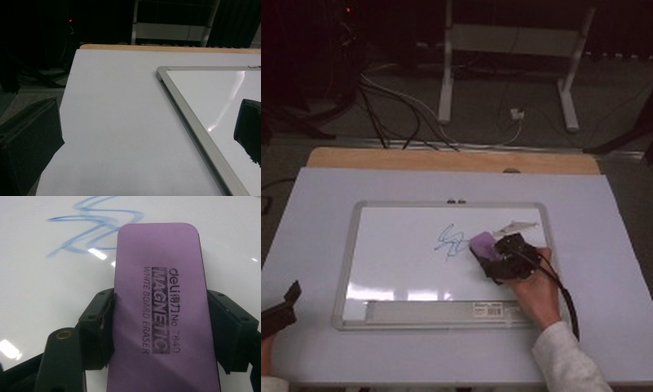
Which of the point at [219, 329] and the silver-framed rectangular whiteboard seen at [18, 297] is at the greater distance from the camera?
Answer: I think the silver-framed rectangular whiteboard seen at [18, 297].
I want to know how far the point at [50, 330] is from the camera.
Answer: Maybe 12 cm.
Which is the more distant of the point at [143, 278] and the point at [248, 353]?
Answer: the point at [143, 278]
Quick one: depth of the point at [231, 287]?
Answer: About 12 cm.
